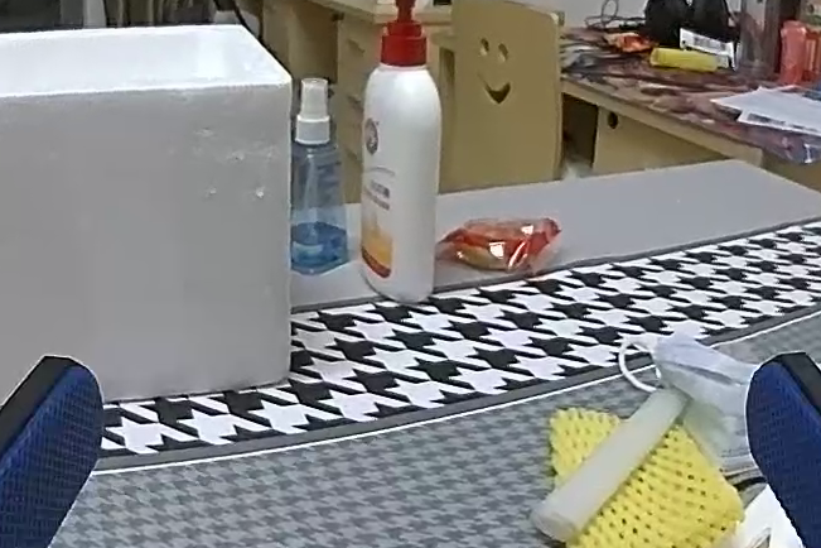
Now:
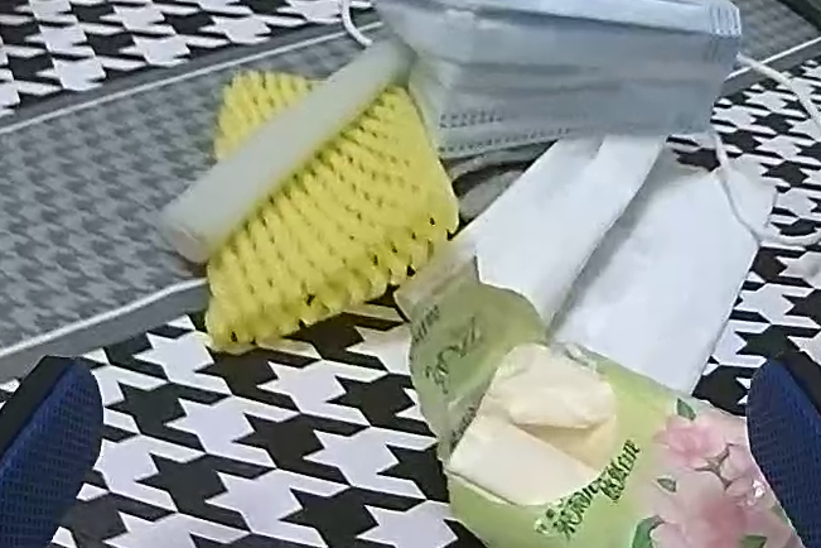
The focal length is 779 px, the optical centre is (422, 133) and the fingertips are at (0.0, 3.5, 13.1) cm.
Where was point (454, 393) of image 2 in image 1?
out of view
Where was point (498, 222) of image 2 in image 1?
[756, 516]
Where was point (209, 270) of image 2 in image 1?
[570, 546]
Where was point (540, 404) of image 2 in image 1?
out of view
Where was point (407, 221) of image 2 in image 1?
[714, 518]
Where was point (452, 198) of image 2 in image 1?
[738, 503]
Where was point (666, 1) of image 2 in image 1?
out of view
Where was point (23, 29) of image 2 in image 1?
[359, 348]
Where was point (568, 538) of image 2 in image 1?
out of view
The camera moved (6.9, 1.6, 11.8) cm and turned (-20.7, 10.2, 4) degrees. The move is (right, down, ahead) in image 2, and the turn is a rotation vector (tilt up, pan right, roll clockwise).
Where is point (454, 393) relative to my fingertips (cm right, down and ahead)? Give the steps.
In image 1: out of view, so can't triangulate
Depth by eye ~ 14.6 cm
Right of the camera ~ 0.6 cm
Down from the camera ~ 5.1 cm
From the fingertips = (right, down, depth) - fingertips = (0.6, 5.1, 14.6) - (0.0, 3.5, 13.1) = (0.6, 1.6, 1.5) cm
Between the fingers? no
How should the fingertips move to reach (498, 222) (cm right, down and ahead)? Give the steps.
In image 1: (756, 516)
Lens distortion: too large to triangulate
Depth by eye ~ 20.7 cm
Right of the camera = (x - centre x) * depth / focal length = (498 - 422) * 20.7 / 779 = 2.0 cm
Down from the camera = (y - centre y) * depth / focal length = (222 - 133) * 20.7 / 779 = 2.4 cm
From the fingertips = (right, down, depth) - fingertips = (2.0, 2.4, 20.7) - (0.0, 3.5, 13.1) = (2.0, -1.1, 7.6) cm
Between the fingers? no
